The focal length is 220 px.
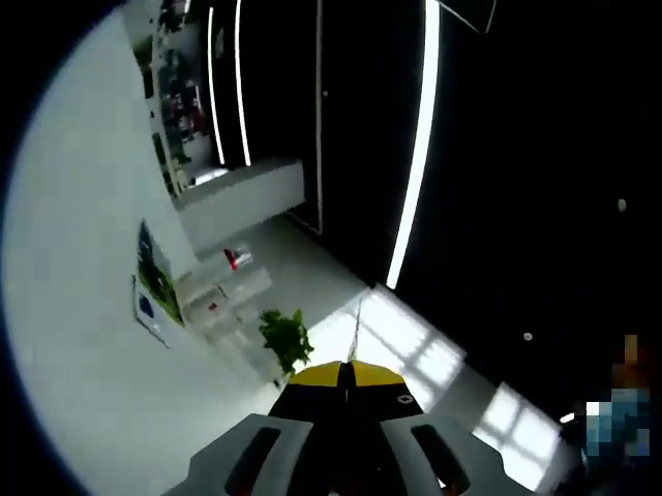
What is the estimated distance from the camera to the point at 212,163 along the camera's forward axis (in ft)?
13.721

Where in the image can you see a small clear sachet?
(145, 308)

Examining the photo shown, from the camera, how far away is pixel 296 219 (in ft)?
13.153

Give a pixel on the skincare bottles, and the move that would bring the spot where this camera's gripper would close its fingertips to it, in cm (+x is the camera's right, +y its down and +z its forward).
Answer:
(222, 295), offset (-20.0, 0.8, 20.8)

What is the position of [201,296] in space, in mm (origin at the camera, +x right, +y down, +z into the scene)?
(-243, 61, 321)

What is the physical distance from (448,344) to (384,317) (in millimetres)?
965

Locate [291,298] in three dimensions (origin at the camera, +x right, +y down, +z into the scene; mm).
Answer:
(-691, 509, 2919)

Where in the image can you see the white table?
(72, 341)

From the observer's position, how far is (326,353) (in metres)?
2.392

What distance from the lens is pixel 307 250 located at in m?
3.626

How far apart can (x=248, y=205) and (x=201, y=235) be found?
783mm

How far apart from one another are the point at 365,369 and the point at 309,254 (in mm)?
3498

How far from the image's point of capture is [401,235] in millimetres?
2247

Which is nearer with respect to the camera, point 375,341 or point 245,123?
point 375,341

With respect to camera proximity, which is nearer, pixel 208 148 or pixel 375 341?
pixel 375 341

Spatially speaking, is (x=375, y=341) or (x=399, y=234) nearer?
(x=399, y=234)

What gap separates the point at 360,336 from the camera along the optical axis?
101.87 inches

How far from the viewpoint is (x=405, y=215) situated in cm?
208.9

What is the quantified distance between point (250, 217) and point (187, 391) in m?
3.090

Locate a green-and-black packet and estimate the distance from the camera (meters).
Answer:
(155, 277), 0.218 meters

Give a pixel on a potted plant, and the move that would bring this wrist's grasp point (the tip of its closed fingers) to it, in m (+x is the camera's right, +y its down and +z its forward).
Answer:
[284, 338], offset (-0.274, 0.327, 0.873)

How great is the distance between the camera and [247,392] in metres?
0.386
